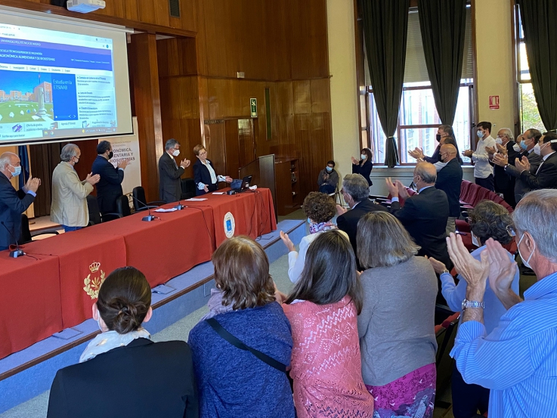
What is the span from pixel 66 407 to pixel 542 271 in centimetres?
147

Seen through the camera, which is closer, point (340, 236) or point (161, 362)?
point (161, 362)

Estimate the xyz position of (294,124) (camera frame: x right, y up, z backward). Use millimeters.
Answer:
(316, 1676, -11613)

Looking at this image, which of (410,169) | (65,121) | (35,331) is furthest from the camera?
(410,169)

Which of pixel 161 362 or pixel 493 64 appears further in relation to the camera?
pixel 493 64

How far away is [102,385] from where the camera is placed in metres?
1.83

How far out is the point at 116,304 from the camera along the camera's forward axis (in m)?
1.99

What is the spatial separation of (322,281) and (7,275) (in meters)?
2.42

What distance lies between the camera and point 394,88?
10735mm

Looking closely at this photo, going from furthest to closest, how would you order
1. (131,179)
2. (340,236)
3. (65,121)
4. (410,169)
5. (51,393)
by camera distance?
(410,169), (131,179), (65,121), (340,236), (51,393)

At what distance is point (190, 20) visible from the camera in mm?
9097

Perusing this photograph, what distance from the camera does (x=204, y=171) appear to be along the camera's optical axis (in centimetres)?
807

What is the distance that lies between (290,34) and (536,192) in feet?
33.4

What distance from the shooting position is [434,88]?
10.3m

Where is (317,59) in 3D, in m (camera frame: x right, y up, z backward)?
(0.74, 2.86, -11.21)

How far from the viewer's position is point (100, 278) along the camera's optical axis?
4.73m

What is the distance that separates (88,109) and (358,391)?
6.27 metres

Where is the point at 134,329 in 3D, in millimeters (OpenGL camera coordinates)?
(-481, -405, -1976)

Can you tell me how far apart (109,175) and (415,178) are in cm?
375

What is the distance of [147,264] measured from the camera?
5293 mm

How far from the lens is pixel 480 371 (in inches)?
62.7

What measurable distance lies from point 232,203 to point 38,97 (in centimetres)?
260

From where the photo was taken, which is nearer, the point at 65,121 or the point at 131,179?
the point at 65,121
